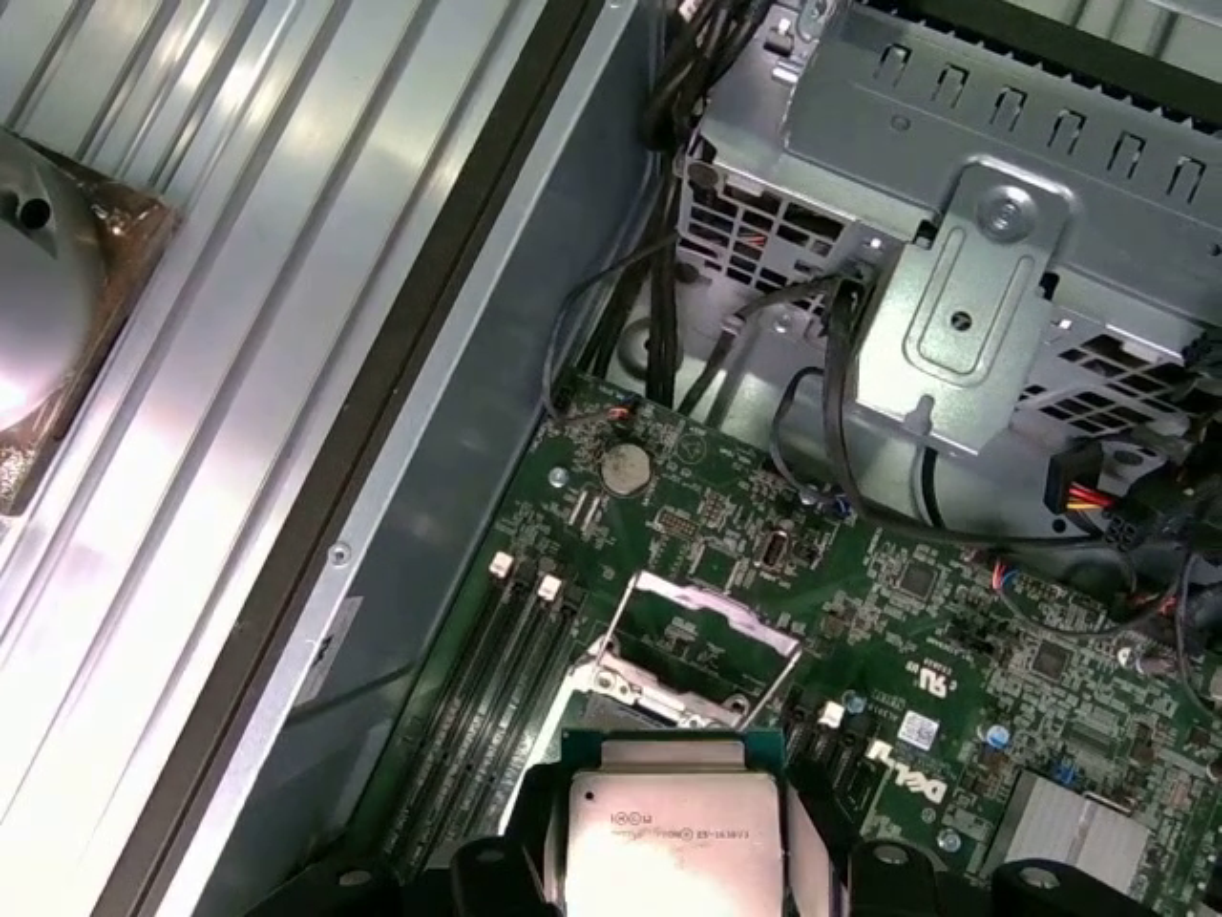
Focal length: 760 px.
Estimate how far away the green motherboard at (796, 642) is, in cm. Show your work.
Real size ≈ 26.8 cm
Edges: (445, 623), (1133, 661)
Size in the image = √((1133 - 445)² + (661 - 623)²) = 689 px
Depth = focal length · real size / size in the image = 760 · 26.8 / 689 = 29.6 cm
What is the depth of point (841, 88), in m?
0.234
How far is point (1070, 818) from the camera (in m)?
0.276
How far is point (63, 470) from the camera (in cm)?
34.7
